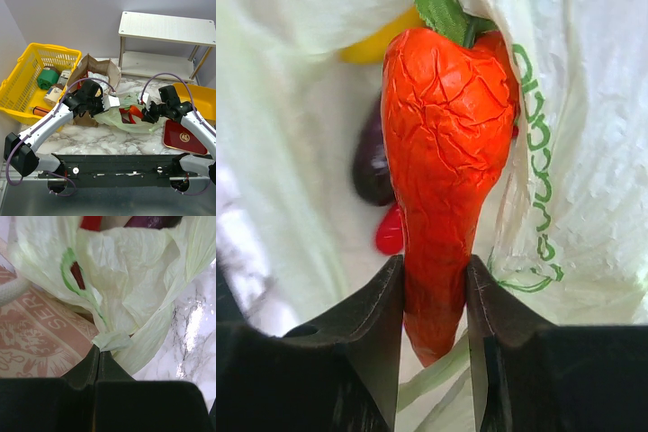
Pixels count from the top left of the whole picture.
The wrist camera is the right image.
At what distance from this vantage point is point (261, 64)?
274 millimetres

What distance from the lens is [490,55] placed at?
99mm

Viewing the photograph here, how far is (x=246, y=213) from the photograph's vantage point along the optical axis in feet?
0.922

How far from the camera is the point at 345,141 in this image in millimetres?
278

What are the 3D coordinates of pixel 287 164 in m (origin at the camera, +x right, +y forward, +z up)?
(-0.112, 0.279, 0.040)

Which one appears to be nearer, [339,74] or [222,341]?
[222,341]

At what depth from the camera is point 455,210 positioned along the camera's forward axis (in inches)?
4.34

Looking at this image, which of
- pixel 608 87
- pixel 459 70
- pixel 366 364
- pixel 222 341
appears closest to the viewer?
pixel 222 341

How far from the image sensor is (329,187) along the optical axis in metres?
0.280

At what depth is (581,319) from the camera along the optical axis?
27.6 centimetres

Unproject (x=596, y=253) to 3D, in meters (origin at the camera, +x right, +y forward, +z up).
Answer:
(0.130, 0.272, -0.030)

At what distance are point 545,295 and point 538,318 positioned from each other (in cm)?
20.3

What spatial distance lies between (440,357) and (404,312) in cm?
2.6

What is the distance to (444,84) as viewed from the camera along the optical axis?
9.4cm

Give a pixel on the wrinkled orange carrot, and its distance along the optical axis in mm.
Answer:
[444,135], 97 mm

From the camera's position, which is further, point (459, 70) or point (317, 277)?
point (317, 277)

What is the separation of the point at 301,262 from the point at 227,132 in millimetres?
115

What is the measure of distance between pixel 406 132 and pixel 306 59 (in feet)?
0.715
